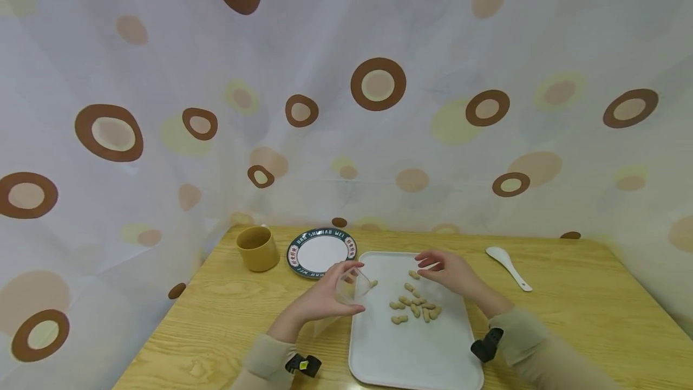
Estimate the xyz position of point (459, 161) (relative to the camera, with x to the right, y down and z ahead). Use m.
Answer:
(0.255, -0.083, 0.574)

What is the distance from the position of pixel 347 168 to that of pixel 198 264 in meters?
0.46

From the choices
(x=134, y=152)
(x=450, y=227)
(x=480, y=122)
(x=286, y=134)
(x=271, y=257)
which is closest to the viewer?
(x=134, y=152)

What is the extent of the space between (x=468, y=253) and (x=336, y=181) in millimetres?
376

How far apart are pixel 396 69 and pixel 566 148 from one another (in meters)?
0.38

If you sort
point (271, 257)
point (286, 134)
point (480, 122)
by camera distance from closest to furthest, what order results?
point (480, 122)
point (286, 134)
point (271, 257)

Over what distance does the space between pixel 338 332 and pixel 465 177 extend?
0.45 metres

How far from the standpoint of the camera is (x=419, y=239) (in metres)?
0.72

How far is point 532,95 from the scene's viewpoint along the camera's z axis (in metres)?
0.47

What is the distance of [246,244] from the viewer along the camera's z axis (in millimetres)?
613

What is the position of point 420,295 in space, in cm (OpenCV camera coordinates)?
(16.9, 23.3, 56.4)

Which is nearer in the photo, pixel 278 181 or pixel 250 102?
pixel 250 102

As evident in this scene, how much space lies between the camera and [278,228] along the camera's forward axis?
2.560ft

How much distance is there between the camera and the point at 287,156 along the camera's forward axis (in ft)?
2.04

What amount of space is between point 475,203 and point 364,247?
29.8 centimetres

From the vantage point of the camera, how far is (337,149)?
594 mm

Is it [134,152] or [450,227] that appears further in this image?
[450,227]

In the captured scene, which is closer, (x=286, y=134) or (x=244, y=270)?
(x=286, y=134)

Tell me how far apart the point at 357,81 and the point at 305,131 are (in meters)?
0.15

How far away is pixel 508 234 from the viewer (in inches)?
27.11

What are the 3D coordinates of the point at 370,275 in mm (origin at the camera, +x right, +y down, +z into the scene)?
(69, 201, 614)

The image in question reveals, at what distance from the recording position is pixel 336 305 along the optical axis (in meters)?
0.43

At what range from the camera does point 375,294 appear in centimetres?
57.6
